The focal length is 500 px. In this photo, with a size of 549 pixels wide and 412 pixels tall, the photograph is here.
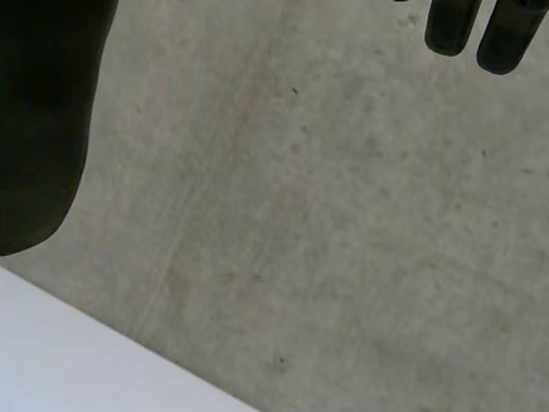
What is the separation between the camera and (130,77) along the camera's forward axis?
739 mm

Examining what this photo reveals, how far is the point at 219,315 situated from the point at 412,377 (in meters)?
0.275

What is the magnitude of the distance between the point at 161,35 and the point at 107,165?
0.684 ft

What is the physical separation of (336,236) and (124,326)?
0.345 m

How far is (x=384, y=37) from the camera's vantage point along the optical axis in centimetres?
64.7

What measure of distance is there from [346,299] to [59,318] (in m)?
0.406

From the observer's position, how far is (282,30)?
26.78 inches

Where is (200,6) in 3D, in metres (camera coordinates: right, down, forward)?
(-0.106, -0.288, 0.708)

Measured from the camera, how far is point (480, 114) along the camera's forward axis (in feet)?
2.035

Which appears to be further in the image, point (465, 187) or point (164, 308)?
point (164, 308)

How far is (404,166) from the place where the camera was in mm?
647

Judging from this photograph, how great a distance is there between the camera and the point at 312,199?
0.679 metres

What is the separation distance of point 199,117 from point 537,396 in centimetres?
57.9

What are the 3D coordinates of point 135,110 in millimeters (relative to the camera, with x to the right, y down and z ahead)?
(-205, -142, 739)

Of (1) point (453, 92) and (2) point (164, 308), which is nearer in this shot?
(1) point (453, 92)

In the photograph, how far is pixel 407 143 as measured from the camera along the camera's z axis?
25.37 inches

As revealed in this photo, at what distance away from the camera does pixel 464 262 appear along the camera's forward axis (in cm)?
63.3

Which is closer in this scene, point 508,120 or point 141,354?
point 508,120

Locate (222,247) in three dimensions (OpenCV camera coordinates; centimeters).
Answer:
(-7.3, 5.8, 71.3)

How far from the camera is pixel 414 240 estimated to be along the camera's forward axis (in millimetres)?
647

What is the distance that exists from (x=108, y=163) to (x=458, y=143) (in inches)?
19.75
